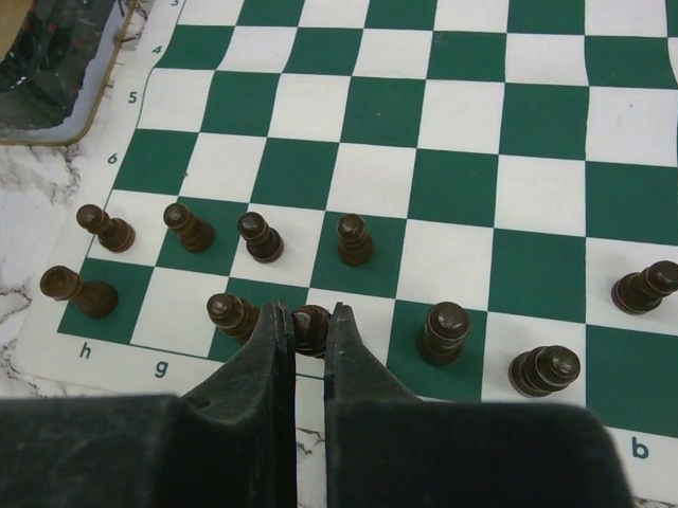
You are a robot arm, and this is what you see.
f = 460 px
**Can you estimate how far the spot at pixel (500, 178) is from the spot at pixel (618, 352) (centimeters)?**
In the real scene, the spot at pixel (618, 352) and the spot at pixel (500, 178) are separated by 8.5 cm, point to point.

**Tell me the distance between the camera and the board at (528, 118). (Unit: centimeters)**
From the lens, the board at (528, 118) is about 21.5 cm away.

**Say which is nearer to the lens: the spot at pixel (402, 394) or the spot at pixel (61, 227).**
Between the spot at pixel (402, 394) and the spot at pixel (61, 227), the one more in the foreground is the spot at pixel (402, 394).

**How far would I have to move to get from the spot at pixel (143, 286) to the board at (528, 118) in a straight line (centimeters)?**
Going straight from the spot at pixel (143, 286) to the board at (528, 118) covers 19.4 cm.

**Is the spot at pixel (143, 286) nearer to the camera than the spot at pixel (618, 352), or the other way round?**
Depth-wise, of the spot at pixel (618, 352) and the spot at pixel (143, 286), the nearer is the spot at pixel (618, 352).

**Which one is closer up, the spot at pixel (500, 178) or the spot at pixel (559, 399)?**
Out of the spot at pixel (500, 178) and the spot at pixel (559, 399), closest to the camera is the spot at pixel (559, 399).

